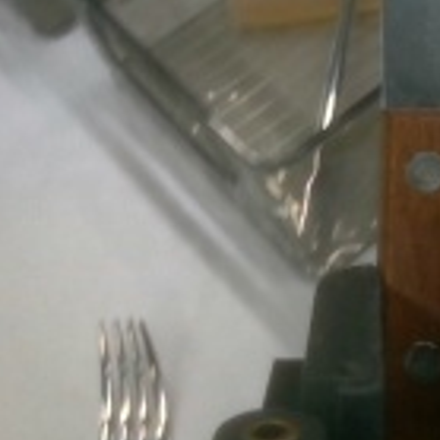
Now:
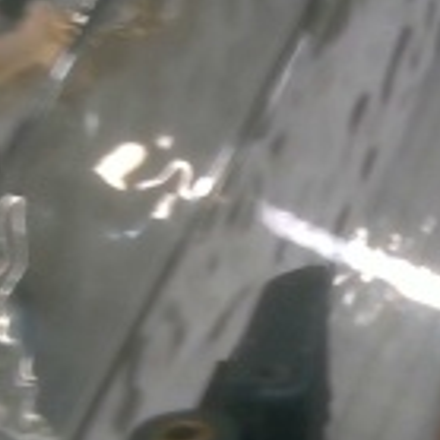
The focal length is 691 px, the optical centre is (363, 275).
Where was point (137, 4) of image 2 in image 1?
out of view
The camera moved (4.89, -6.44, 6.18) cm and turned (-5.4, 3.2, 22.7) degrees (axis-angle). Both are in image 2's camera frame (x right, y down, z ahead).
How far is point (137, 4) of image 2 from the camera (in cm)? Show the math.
In image 1: out of view, so can't triangulate
Depth by eye ≈ 14.5 cm
